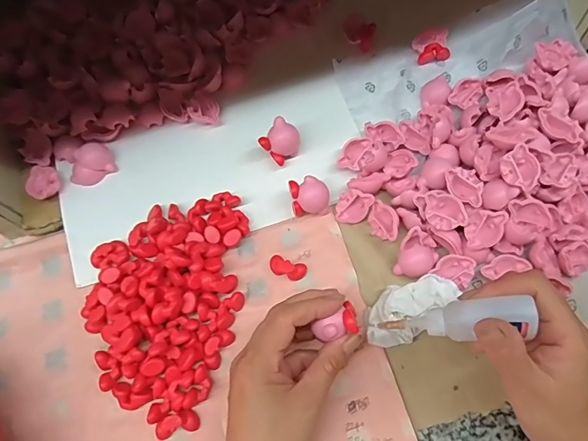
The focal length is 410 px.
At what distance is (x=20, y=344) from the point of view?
354mm

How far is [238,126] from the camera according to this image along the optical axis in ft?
1.334

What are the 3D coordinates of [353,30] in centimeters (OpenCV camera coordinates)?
(6.2, -19.6, 42.3)

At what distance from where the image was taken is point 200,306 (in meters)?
0.339

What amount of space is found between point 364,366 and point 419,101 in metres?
0.250

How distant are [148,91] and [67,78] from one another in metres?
0.076

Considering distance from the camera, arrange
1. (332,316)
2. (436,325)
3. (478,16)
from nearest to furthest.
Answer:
(436,325) → (332,316) → (478,16)

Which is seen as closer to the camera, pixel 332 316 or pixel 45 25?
pixel 332 316

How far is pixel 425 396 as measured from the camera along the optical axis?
0.307 meters

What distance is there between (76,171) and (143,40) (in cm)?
15.5

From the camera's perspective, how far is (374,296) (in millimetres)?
341

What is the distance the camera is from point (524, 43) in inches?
14.92

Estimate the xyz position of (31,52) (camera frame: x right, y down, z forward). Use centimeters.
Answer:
(-26.3, -16.9, 43.2)

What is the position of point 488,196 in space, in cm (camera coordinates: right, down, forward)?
(15.8, -2.0, 32.6)

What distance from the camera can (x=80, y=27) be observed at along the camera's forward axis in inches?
17.88

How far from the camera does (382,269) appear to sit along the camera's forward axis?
0.348 meters

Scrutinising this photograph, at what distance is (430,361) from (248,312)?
5.94 inches

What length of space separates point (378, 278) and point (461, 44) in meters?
0.252

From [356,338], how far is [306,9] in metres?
0.347

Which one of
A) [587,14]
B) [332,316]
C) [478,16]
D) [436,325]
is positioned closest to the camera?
[436,325]

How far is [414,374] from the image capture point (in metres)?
0.312

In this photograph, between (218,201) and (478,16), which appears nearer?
(218,201)
